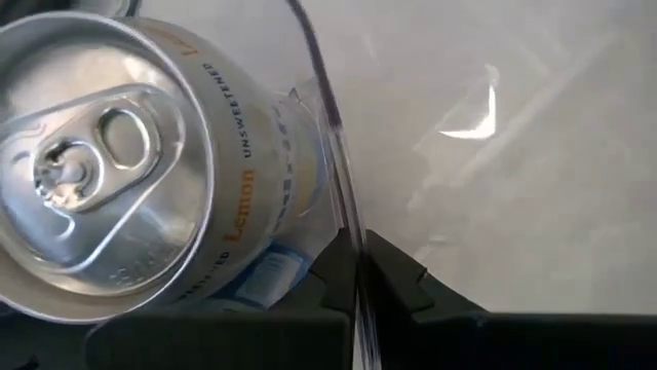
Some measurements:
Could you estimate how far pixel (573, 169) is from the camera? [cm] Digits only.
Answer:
16.9
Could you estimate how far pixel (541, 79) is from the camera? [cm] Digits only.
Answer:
16.7
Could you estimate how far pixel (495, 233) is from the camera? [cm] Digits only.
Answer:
17.6
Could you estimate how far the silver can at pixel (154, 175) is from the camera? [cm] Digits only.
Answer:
8.3
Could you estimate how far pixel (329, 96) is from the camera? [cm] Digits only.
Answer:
17.6
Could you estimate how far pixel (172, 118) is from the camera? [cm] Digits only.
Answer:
8.3
